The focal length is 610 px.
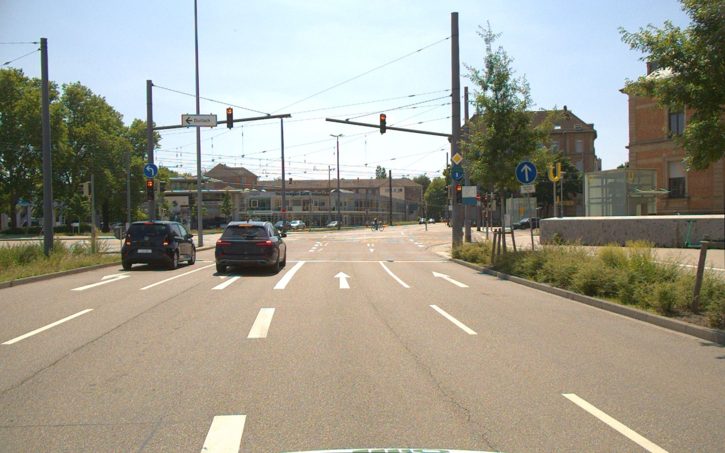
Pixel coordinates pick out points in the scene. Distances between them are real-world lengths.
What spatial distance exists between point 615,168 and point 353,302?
32.0m

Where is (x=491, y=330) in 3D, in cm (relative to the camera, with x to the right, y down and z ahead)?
(178, 149, 884)

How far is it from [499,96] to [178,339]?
1512 centimetres

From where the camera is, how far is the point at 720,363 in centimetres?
678

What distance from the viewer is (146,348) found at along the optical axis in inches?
290

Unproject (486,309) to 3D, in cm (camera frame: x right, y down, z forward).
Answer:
(210, 148, 1087)

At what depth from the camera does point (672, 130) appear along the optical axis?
364 inches

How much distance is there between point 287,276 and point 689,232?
17.9 meters

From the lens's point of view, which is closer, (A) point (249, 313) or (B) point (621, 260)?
(A) point (249, 313)

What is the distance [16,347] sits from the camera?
7228 mm

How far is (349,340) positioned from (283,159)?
68714mm

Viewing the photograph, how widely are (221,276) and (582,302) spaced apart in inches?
384

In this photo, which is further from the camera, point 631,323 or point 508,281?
point 508,281

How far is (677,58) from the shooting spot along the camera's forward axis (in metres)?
9.16

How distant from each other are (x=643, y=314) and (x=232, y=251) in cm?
1133

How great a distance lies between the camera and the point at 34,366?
20.8 ft

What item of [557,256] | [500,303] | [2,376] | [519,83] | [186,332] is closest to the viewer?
[2,376]

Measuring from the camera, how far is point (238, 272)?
18.5 meters

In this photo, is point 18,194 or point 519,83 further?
point 18,194

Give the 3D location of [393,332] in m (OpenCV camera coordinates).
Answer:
(0.35, 1.47, 8.61)

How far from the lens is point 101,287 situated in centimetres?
1393

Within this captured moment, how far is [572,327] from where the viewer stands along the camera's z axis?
9061mm

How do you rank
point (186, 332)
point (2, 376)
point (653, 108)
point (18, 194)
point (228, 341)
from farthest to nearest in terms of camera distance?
point (18, 194), point (653, 108), point (186, 332), point (228, 341), point (2, 376)
